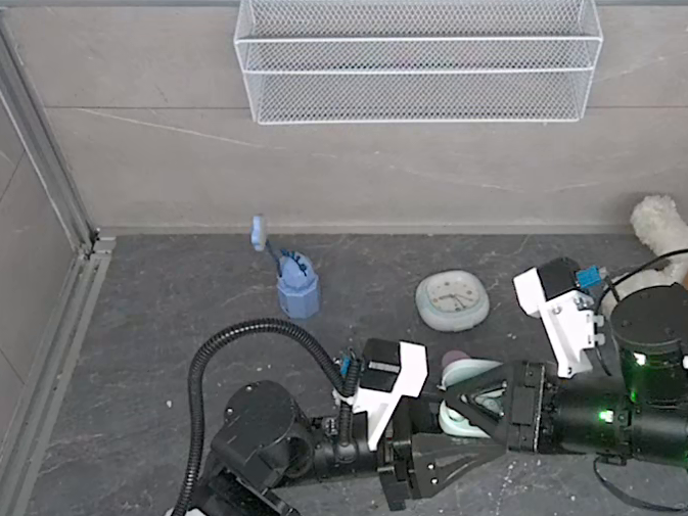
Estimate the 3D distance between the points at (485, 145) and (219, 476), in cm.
70.3
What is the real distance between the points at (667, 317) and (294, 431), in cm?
28.3
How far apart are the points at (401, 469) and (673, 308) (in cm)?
25.3
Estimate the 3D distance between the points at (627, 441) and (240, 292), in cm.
78.0
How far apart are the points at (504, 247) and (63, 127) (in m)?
0.70
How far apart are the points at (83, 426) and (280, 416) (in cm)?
56.5
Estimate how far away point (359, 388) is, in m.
0.56
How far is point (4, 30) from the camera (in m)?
0.98
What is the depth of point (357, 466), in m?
0.61
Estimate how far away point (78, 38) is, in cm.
100.0
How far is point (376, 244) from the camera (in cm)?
121.7
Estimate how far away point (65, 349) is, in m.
1.11
